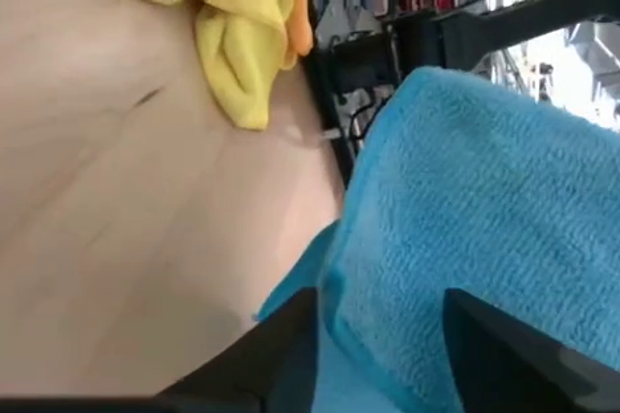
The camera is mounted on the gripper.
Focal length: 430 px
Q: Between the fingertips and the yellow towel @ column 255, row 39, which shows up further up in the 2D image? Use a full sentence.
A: In the 2D image, the yellow towel @ column 255, row 39 appears further up.
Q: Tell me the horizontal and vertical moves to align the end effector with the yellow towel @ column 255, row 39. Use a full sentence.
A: The horizontal and vertical correction to target the yellow towel @ column 255, row 39 is 6.0 cm to the left and 7.8 cm up.
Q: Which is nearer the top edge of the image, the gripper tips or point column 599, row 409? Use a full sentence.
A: The gripper tips are nearer the top of the image than point column 599, row 409.
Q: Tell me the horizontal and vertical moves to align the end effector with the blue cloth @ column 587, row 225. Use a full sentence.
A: The horizontal and vertical correction to target the blue cloth @ column 587, row 225 is 6.0 cm to the right and 1.8 cm up.
